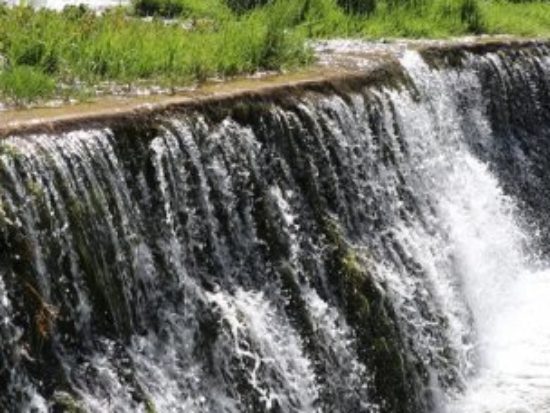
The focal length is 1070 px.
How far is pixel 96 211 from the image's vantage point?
5323 millimetres

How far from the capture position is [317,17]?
10203 mm

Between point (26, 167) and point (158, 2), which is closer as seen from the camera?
point (26, 167)

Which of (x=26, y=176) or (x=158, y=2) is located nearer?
(x=26, y=176)

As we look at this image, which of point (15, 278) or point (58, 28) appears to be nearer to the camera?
point (15, 278)

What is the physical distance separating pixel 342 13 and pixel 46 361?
6298 mm

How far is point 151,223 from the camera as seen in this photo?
566 centimetres

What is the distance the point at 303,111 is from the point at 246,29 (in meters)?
1.69

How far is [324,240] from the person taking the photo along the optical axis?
22.1ft

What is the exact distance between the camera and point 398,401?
21.4 feet

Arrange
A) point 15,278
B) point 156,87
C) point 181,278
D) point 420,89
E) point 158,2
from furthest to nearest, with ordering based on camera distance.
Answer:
point 158,2, point 420,89, point 156,87, point 181,278, point 15,278

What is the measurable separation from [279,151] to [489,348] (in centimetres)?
220

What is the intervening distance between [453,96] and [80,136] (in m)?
4.48

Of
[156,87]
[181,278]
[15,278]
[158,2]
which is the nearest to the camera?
[15,278]

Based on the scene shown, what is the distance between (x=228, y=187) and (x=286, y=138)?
742mm

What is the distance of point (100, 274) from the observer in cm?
529

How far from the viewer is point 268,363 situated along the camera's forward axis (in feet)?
19.2

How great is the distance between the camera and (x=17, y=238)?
15.9 feet

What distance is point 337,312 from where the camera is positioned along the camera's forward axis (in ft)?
21.5

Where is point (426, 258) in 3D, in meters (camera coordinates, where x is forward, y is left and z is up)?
(7.49, -1.04, -0.35)

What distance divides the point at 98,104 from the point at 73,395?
196 centimetres

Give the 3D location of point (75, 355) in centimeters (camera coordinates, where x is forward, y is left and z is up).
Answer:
(509, 95, -70)

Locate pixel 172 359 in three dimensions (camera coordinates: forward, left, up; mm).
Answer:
(5519, 523, -779)
